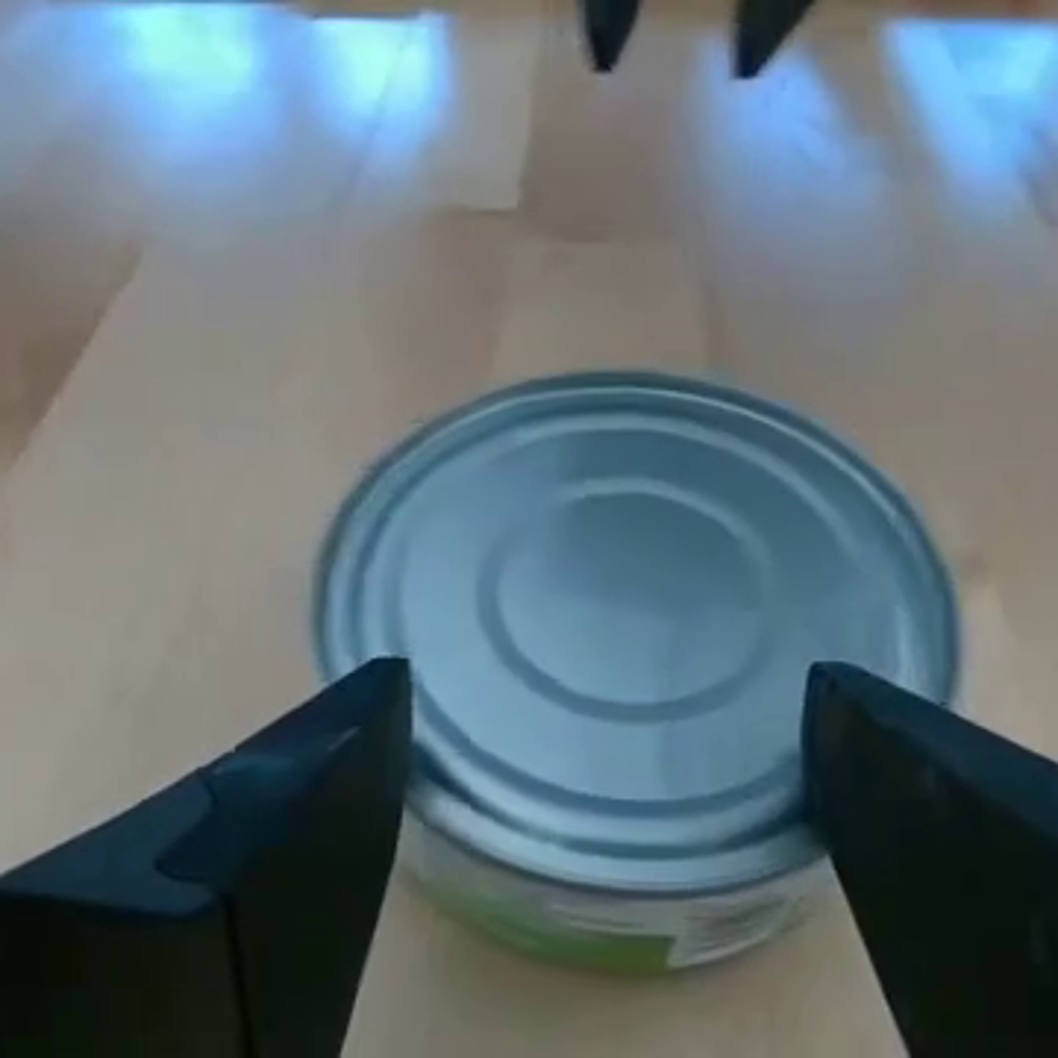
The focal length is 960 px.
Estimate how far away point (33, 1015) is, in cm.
3.7
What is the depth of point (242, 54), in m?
0.31
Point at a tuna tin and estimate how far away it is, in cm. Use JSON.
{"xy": [618, 545], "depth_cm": 12.9}
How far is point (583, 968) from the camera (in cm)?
12.3
